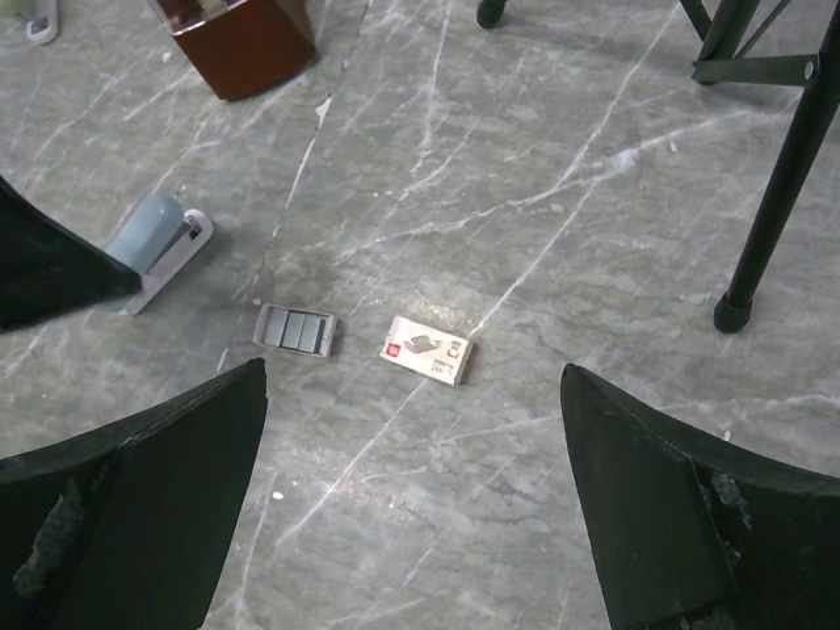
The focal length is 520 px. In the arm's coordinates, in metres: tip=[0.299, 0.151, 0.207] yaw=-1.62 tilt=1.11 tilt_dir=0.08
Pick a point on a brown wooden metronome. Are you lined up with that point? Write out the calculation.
Brown wooden metronome: at (246, 46)
Spot straight below the gripper: (504, 404)
Error right in the image ≈ -0.179 m
Error up in the image ≈ 0.268 m
Image right, in the arm's axes = (cos(yaw), sin(yaw)) = (cos(-1.62), sin(-1.62)) = (-0.049, -0.999)
Image up, in the arm's axes = (-sin(yaw), cos(yaw)) = (0.999, -0.049)
Move = error right · image right + error up · image up = -0.179 · (-0.049, -0.999) + 0.268 · (0.999, -0.049) = (0.277, 0.166) m
Target = tip + move = (0.299, 0.151) + (0.277, 0.166) = (0.576, 0.317) m
Distance to move = √(0.277² + 0.166²) = 0.323 m
Lined up (within 0.02 m)? 0.323 ≥ 0.02, so no
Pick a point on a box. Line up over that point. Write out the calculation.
Box: at (415, 347)
Spot straight below the gripper: (504, 404)
Error right in the image ≈ -0.055 m
Error up in the image ≈ 0.037 m
Image right, in the arm's axes = (cos(yaw), sin(yaw)) = (cos(-1.62), sin(-1.62)) = (-0.049, -0.999)
Image up, in the arm's axes = (-sin(yaw), cos(yaw)) = (0.999, -0.049)
Move = error right · image right + error up · image up = -0.055 · (-0.049, -0.999) + 0.037 · (0.999, -0.049) = (0.040, 0.053) m
Target = tip + move = (0.299, 0.151) + (0.040, 0.053) = (0.339, 0.204) m
Distance to move = √(0.040² + 0.053²) = 0.066 m
Lined up before moving (within 0.02 m)? 0.066 ≥ 0.02, so no
